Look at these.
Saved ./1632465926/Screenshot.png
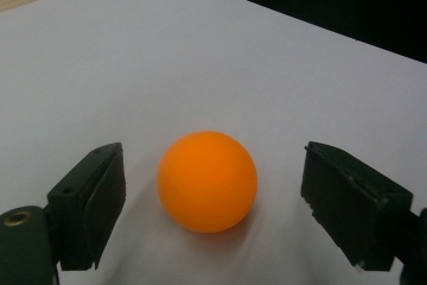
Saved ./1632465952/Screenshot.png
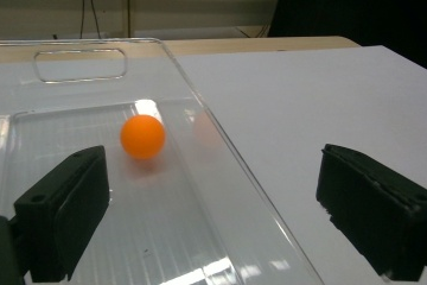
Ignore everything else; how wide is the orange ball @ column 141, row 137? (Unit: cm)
Approximately 4cm.

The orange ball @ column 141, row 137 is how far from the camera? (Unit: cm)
Approximately 22cm.

